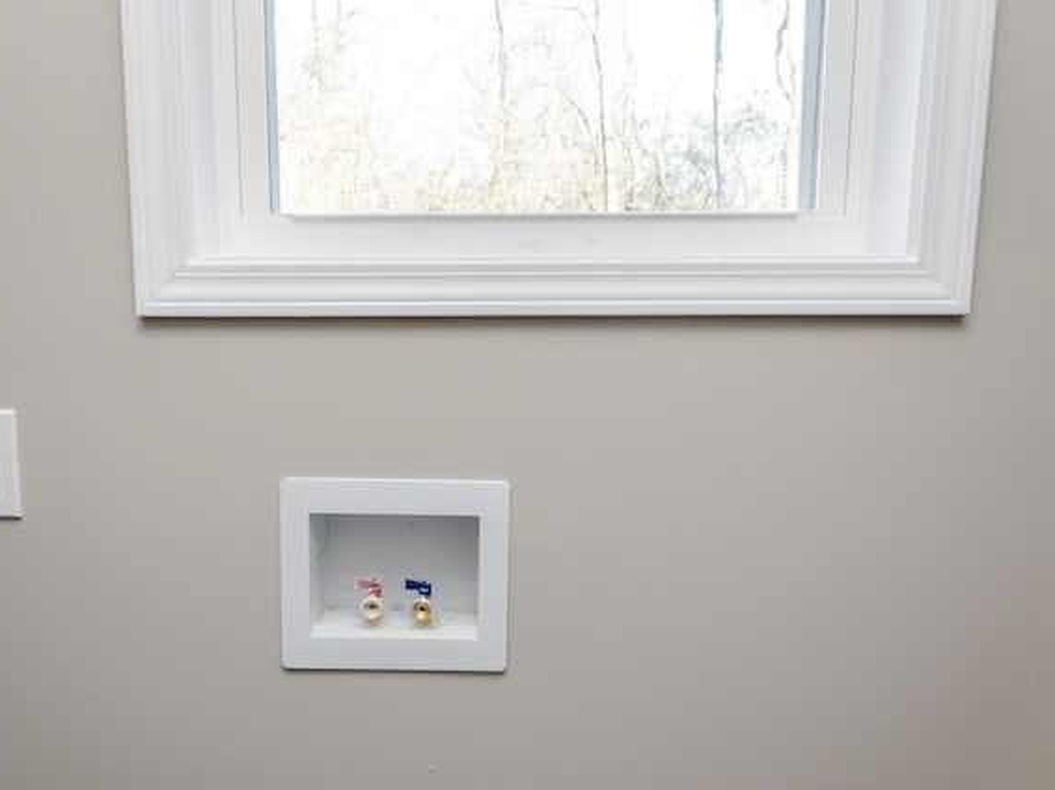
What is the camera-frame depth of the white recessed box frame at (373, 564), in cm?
77.1
